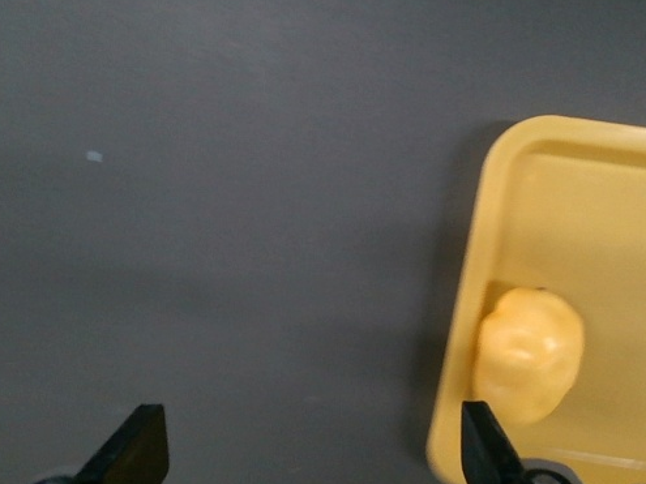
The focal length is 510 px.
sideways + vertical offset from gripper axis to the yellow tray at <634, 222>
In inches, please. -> Right 7.7 in, up 2.4 in
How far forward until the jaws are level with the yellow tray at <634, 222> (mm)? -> 164 mm
